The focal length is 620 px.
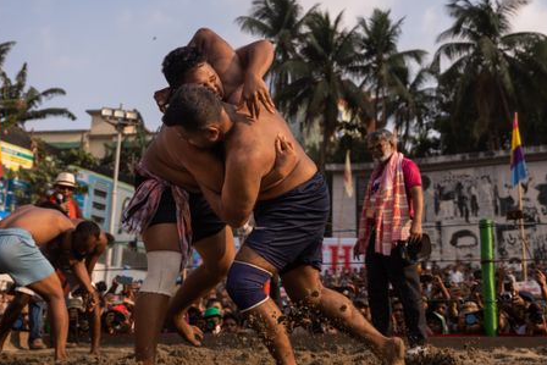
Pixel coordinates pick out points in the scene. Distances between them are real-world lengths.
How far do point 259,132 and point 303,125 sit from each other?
977 inches

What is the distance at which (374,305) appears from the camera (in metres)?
4.25

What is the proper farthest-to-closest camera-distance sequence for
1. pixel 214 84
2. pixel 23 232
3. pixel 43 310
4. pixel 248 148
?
1. pixel 43 310
2. pixel 23 232
3. pixel 214 84
4. pixel 248 148

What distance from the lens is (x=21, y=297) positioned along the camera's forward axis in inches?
180

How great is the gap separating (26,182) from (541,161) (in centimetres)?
1822

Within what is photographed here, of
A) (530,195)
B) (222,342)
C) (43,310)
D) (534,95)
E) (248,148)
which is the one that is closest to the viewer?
(248,148)

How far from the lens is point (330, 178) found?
24.0 m

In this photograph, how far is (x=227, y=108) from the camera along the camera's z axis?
8.44 ft

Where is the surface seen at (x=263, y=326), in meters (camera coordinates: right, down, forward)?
(-0.04, 0.60, 2.56)

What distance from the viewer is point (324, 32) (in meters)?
27.6

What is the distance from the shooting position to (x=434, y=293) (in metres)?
8.11

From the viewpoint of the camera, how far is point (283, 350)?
8.47 feet

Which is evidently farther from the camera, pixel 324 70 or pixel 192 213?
pixel 324 70

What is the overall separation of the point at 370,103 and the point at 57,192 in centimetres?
2365

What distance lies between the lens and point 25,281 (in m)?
3.78

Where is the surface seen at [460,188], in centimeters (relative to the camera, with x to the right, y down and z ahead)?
(633, 20, 2103)

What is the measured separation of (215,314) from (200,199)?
15.8ft

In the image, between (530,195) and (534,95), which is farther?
(534,95)

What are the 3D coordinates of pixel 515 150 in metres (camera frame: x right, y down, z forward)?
(5.90, -0.77, 15.20)

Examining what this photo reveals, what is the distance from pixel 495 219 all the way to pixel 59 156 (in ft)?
60.5

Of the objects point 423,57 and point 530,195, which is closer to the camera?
point 530,195

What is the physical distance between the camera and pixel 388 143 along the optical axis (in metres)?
4.42

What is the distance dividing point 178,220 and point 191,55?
799mm
